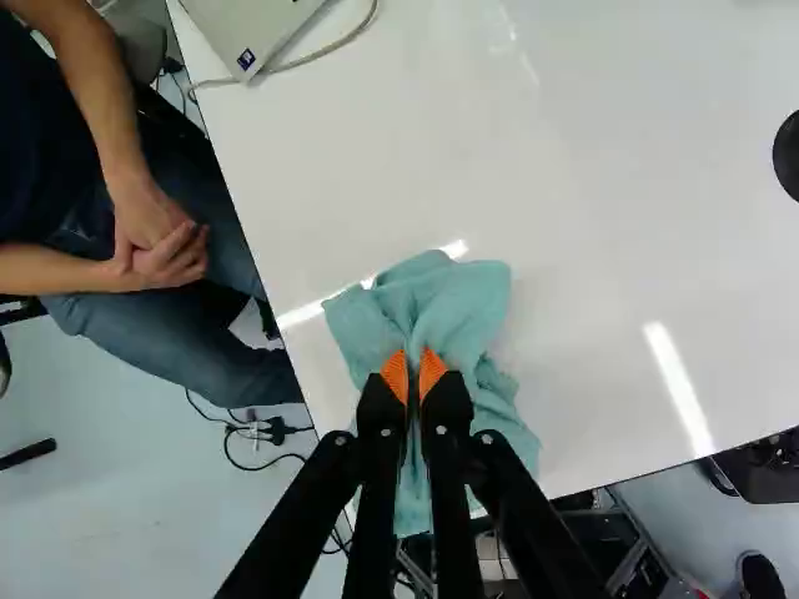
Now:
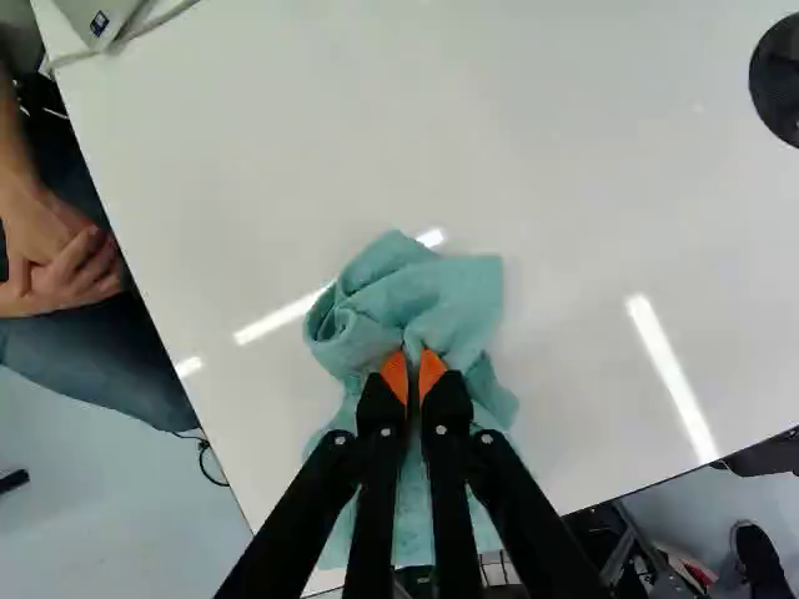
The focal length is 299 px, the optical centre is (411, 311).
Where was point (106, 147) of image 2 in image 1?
[242, 161]
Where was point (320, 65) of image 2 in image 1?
[431, 114]
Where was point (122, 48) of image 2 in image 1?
[262, 81]
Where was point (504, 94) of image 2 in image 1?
[580, 149]
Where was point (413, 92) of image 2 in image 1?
[506, 142]
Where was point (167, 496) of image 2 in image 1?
[190, 475]
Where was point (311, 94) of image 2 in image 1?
[422, 136]
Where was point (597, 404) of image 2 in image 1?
[639, 397]
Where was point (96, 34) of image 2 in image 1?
[244, 67]
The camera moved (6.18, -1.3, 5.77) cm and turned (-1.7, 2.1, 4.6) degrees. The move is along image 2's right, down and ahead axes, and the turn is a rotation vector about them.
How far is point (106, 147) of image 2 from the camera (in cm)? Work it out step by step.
In image 1: (242, 161)
Lens distortion: too large to triangulate
Depth by eye ~ 25.9 cm
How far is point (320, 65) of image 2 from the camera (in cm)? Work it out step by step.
In image 1: (431, 114)
Lens distortion: small
Corrected for the turn = (431, 114) rotated by (1.7, -2.1, -4.6) degrees = (404, 101)
Disparity in x = 404 - 320 = 84 px
Pixels from centre = 404 - 411 = -7 px
Depth = (focal length * move right - pixels from centre * move ahead) / disparity = (299 * 6.18 - (-7) * 5.77) / 84 = (1847.82 - (-40.39)) / 84 = 1888.21 / 84 = 22.5 cm
